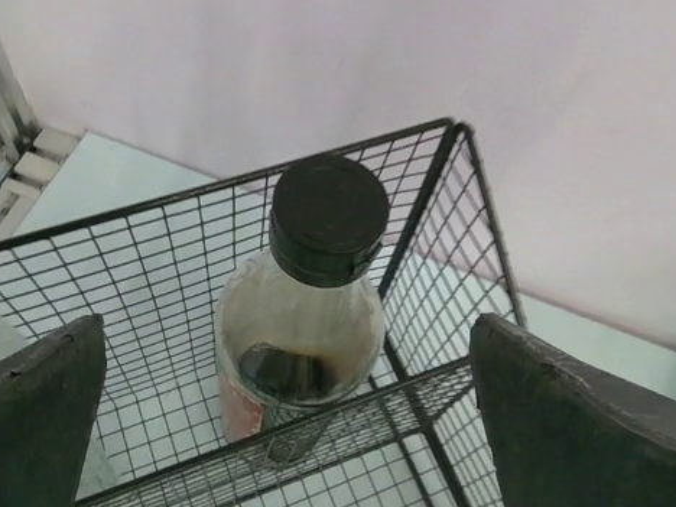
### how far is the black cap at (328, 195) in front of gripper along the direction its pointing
Moving straight along its axis, the tool tip reaches the level of the black cap at (328, 195) after 3.6cm.

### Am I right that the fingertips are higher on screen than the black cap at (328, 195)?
No.

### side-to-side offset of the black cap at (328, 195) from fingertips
For the fingers to line up with the black cap at (328, 195), the hand should shift 1.1cm right.

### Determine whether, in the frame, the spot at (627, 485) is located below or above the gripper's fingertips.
The spot at (627, 485) appears below the gripper's fingertips in the frame.

